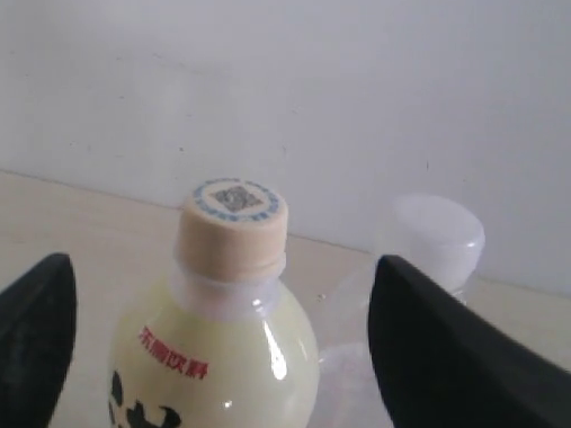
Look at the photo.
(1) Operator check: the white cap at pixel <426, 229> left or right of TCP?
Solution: right
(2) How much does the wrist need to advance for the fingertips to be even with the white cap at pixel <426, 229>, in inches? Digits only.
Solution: 13.8
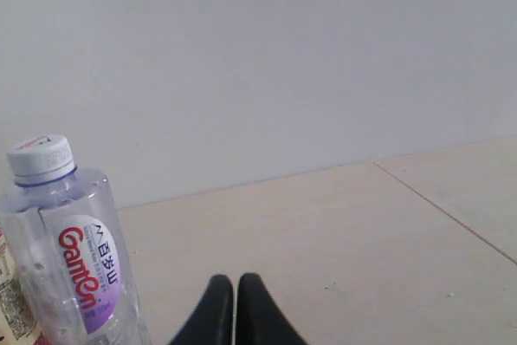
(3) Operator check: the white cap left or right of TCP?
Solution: left
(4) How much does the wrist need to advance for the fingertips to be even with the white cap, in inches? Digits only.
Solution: 4.6
